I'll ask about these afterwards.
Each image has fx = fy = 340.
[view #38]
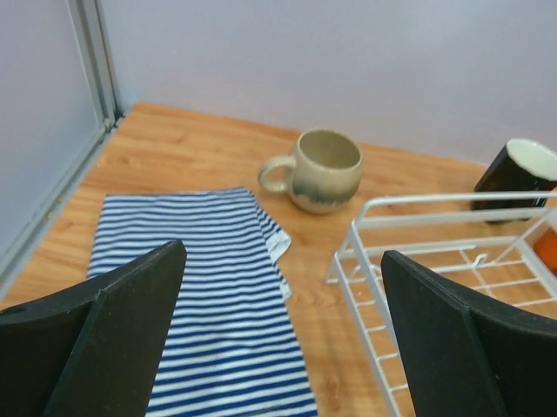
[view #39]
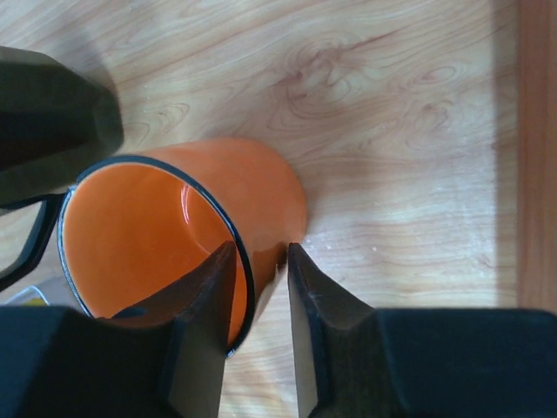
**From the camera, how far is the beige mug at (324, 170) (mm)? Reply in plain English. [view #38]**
I'd estimate 396 mm.

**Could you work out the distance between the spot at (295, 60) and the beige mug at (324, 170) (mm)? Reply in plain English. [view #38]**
roughly 215 mm

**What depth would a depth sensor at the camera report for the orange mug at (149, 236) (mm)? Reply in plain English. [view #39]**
178 mm.

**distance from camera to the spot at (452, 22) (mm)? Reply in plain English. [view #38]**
Close to 458 mm.

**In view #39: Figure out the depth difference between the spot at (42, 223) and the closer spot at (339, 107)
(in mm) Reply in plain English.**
It's 27 mm farther away.

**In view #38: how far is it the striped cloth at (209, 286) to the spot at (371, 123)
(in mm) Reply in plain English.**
I get 395 mm.

